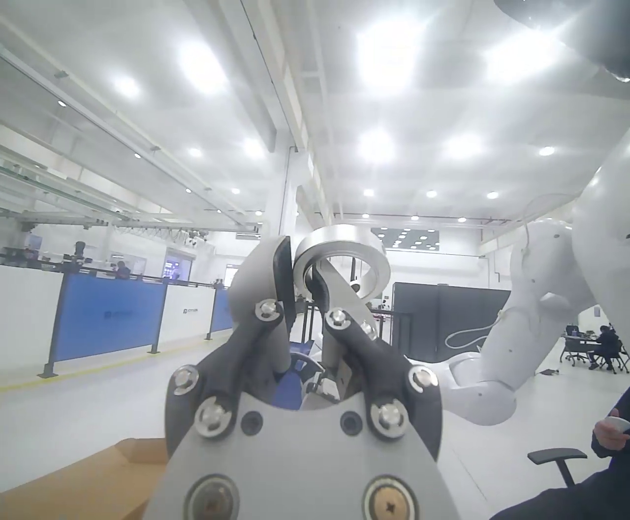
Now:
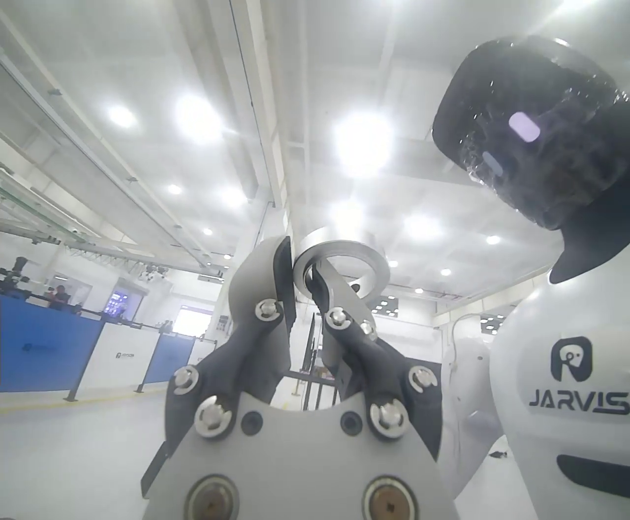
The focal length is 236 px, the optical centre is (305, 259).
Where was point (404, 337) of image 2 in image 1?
[446, 269]
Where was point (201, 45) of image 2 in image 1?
out of view
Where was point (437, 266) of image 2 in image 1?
[482, 190]
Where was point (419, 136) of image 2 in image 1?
[450, 36]
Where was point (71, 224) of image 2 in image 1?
[112, 205]
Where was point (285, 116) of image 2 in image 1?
[293, 43]
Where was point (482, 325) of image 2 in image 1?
hidden
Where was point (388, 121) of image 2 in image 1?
[413, 24]
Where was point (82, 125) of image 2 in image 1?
[96, 103]
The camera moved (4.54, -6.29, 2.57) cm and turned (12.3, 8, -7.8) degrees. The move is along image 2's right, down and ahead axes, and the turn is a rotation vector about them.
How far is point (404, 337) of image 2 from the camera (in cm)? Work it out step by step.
Same point in image 1: (446, 269)
Lens distortion: small
Without the rotation = (446, 269) rotated by (-12.3, -8, 7.8) degrees = (403, 335)
Shift in y = 335 - 337 = -2 px, too small to triangulate
Depth ≈ 771.3 cm
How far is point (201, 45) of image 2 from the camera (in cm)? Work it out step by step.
Same point in image 1: out of view, so can't triangulate
Depth ≈ 342.9 cm
